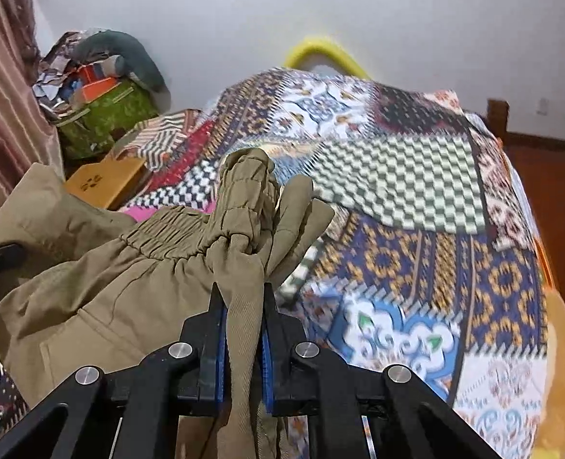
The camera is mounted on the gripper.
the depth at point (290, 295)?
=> Close to 303 millimeters.
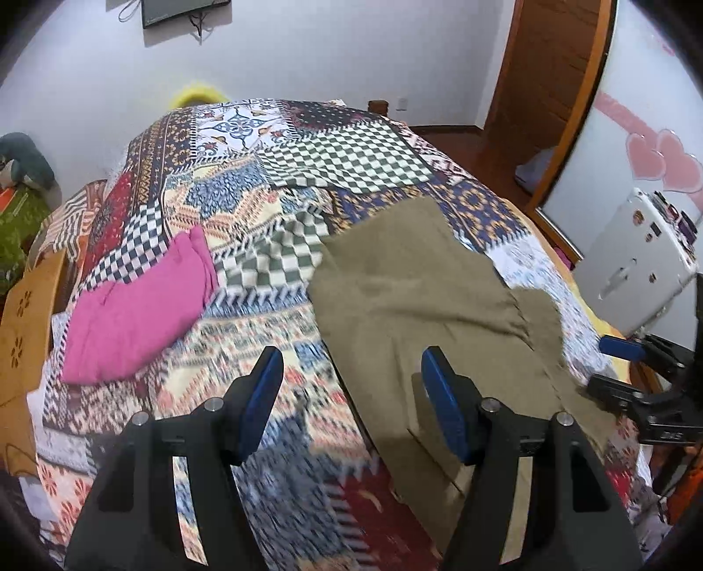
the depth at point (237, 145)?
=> Close to 435 millimeters.
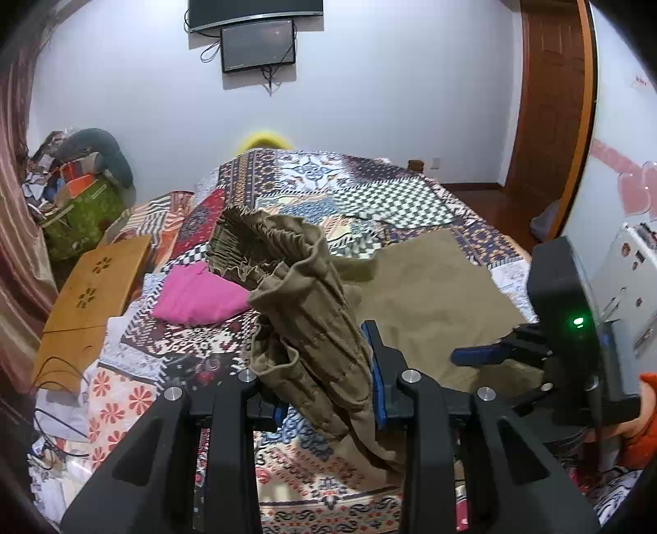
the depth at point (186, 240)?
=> Close to 533 millimeters.
